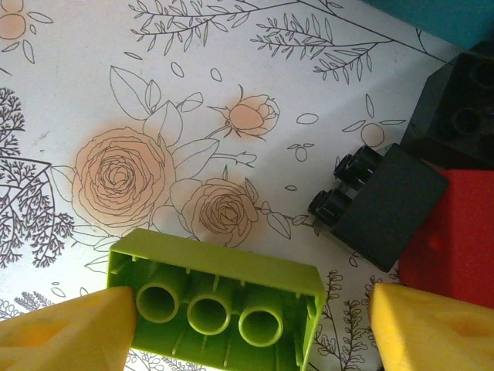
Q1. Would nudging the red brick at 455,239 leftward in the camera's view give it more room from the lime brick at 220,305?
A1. no

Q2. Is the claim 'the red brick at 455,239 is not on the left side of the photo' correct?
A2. yes

